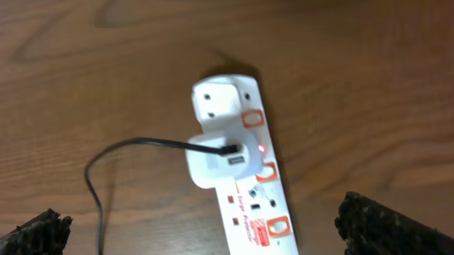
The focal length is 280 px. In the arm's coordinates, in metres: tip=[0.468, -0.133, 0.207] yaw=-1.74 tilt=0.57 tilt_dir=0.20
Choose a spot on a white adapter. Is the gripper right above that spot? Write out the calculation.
White adapter: pixel (242, 176)
Where the gripper would land: (229, 181)
Offset right in the picture ≈ 0.010 m
Offset up in the picture ≈ 0.005 m
Picture right, in the arm's axes = (cos(yaw), sin(yaw)) = (cos(-1.74), sin(-1.74)) = (-0.168, -0.986)
Picture up, in the arm's axes = (-sin(yaw), cos(yaw)) = (0.986, -0.168)
Move = offset right · picture right + offset up · picture up = 0.010 · (-0.168, -0.986) + 0.005 · (0.986, -0.168) = (0.003, -0.011) m
Target = tip + move = (0.468, -0.133) + (0.003, -0.011) = (0.471, -0.144) m
Length of the move = √(0.003² + (-0.011)²) = 0.011 m
Lined up (within 0.02 m)? 0.011 < 0.02, so yes
